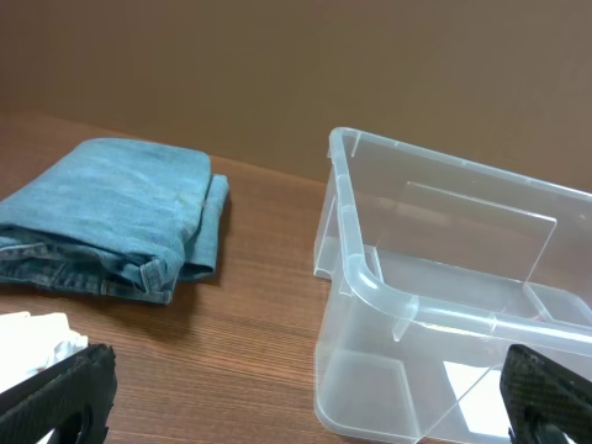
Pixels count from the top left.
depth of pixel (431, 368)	8.9 inches.
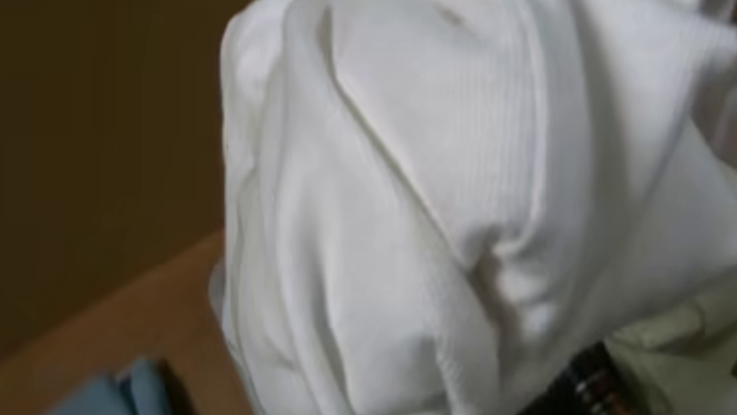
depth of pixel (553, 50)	2.9 inches.
